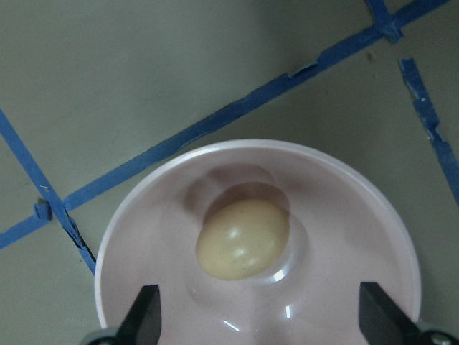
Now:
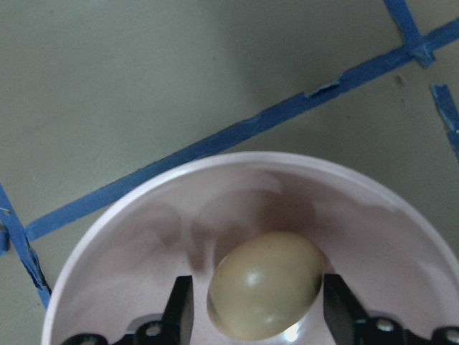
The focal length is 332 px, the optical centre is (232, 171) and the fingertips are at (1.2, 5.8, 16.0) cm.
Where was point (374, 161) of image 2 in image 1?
[350, 129]
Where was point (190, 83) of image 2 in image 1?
[188, 71]
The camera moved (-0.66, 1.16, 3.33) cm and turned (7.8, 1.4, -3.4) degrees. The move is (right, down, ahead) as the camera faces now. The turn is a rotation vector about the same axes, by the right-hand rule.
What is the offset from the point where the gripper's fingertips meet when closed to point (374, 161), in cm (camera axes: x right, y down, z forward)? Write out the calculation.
Same point in image 1: (350, 129)
Lens distortion: small
With the camera's turn undone = (350, 129) rotated by (-7.8, -1.4, 3.4) degrees = (341, 181)
Parallax in x = 341 − 374 = -33 px
Pixels from centre = 341 − 232 = 109 px
Depth = (focal length × move right − pixels from centre × move ahead) ÷ parallax = (332 × (-0.66) − 109 × 3.33) ÷ (-33) = (-219.12 − 362.97) ÷ (-33) = -582.09 ÷ (-33) = 17.6 cm
Right of the camera = (x − centre x) × depth ÷ focal length = (374 − 232) × 17.6 ÷ 332 = 7.5 cm
Down from the camera = (y − centre y) × depth ÷ focal length = (161 − 171) × 17.6 ÷ 332 = -0.5 cm
Offset = (right, down, depth) − fingertips = (7.5, -0.5, 17.6) − (1.2, 5.8, 16.0) = (6.3, -6.3, 1.6) cm
Between the fingers? no
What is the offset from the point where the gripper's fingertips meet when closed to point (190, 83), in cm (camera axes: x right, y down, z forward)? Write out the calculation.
Same point in image 1: (188, 71)
Lens distortion: small
With the camera's turn undone = (188, 71) rotated by (-7.8, -1.4, 3.4) degrees = (186, 116)
Parallax in y = 116 − 83 = 33 px
Pixels from centre = 116 − 171 = -55 px
Depth = (focal length × move down − pixels from centre × move ahead) ÷ parallax = (332 × 1.16 − (-55) × 3.33) ÷ 33 = (385.12 − (-183.15)) ÷ 33 = 568.27 ÷ 33 = 17.2 cm
Right of the camera = (x − centre x) × depth ÷ focal length = (190 − 232) × 17.2 ÷ 332 = -2.2 cm
Down from the camera = (y − centre y) × depth ÷ focal length = (83 − 171) × 17.2 ÷ 332 = -4.6 cm
Offset = (right, down, depth) − fingertips = (-2.2, -4.6, 17.2) − (1.2, 5.8, 16.0) = (-3.4, -10.4, 1.2) cm
Between the fingers? no
